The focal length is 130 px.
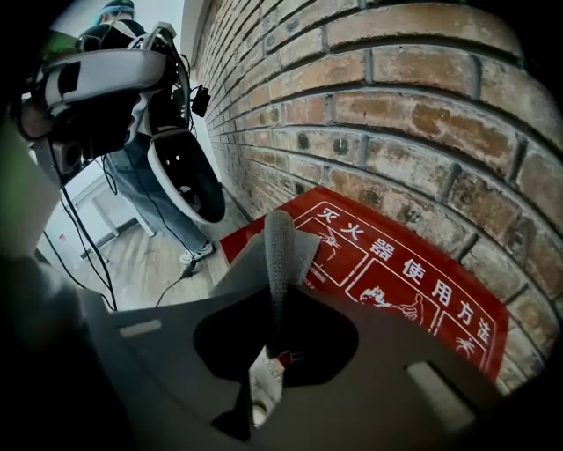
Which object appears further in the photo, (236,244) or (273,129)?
(273,129)

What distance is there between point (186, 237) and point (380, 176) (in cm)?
93.5

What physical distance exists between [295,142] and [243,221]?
2.952 feet

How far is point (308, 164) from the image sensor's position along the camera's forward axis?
0.262 meters

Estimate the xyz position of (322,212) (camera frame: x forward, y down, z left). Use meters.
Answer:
(0.175, -0.010, -0.056)

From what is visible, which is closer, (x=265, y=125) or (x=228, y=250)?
(x=228, y=250)

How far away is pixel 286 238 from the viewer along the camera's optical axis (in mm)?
104

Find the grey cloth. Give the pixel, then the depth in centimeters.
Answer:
[278,245], 10.0 centimeters

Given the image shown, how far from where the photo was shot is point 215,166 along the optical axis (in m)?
1.478

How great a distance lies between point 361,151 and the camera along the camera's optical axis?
159 millimetres

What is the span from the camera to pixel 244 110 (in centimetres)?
37.1

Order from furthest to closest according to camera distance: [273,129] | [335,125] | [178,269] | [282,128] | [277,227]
[178,269]
[273,129]
[282,128]
[335,125]
[277,227]

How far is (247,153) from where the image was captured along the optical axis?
0.511 meters

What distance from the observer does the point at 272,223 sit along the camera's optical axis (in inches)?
4.26

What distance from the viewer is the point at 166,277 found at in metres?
0.696

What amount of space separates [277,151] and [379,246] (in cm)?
32.1

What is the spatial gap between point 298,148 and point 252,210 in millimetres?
632

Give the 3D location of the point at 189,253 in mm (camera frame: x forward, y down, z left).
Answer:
(808, 229, 637)
